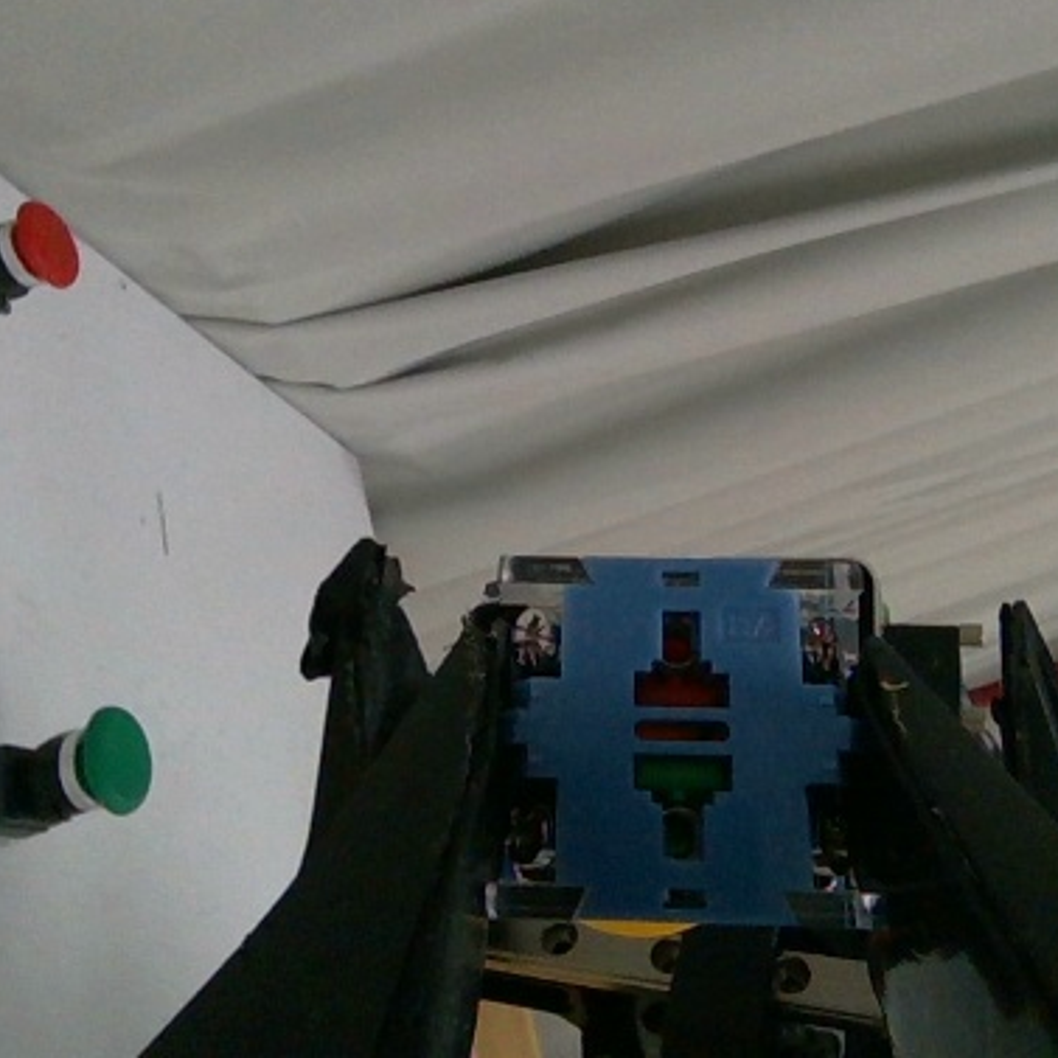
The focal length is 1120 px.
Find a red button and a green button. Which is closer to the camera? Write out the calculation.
Red button: at (46, 251), depth ≈ 45.6 cm
Green button: at (116, 750), depth ≈ 39.3 cm
Compare the depths: 39.3 < 45.6
Closer to the camera: green button
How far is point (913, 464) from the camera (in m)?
1.15
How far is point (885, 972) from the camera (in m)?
0.09
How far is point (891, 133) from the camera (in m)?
0.69
